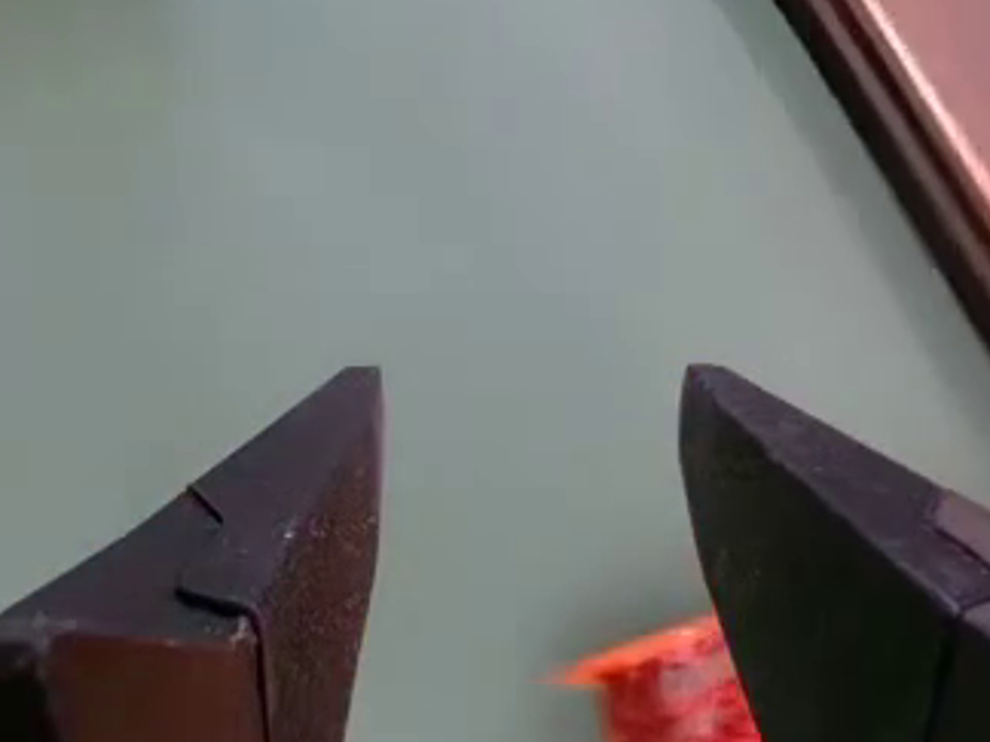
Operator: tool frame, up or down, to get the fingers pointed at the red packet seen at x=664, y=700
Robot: down
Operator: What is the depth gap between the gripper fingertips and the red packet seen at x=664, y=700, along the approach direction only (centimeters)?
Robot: 9.8
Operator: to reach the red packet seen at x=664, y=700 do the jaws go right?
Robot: yes
